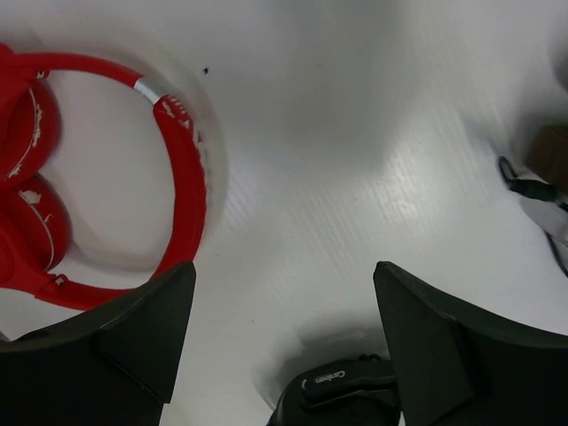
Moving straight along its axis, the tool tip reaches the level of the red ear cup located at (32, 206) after 77 mm.
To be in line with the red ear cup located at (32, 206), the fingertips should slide 169 mm left.
